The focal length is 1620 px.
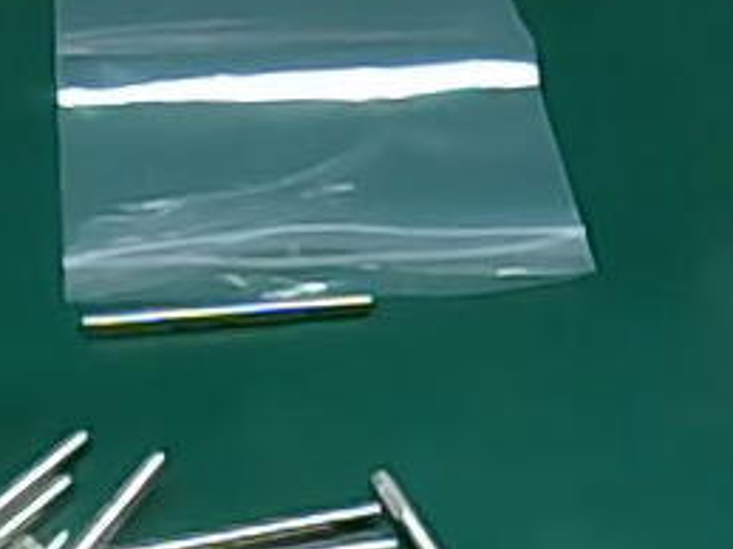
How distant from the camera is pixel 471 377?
43.3cm

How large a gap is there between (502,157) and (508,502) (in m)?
0.12

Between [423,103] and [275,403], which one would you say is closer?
[275,403]

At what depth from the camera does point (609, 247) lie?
0.47 meters

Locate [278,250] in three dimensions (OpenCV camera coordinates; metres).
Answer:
(-0.025, -0.007, 0.454)

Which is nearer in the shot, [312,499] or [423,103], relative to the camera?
[312,499]

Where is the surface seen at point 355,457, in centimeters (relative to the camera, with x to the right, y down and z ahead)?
(-0.3, 4.6, 41.4)

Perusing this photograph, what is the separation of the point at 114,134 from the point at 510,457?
15.4cm

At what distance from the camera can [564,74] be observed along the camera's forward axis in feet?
1.66

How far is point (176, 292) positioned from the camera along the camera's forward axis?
17.49 inches

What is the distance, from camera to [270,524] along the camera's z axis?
0.40 metres

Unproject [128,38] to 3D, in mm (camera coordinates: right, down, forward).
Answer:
(-75, -75, 506)

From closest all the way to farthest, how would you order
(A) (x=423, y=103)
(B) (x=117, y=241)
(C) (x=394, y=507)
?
(C) (x=394, y=507) < (B) (x=117, y=241) < (A) (x=423, y=103)

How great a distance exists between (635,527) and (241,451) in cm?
10.2

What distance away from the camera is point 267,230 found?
45.9 centimetres

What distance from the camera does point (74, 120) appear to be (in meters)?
0.48

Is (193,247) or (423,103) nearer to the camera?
(193,247)

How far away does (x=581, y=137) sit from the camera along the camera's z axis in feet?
1.61

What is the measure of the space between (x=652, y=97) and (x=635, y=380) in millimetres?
103

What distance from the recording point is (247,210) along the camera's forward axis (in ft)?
1.52

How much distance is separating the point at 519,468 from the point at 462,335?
42 mm

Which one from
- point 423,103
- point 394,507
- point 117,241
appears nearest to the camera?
point 394,507

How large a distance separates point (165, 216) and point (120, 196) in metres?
0.01
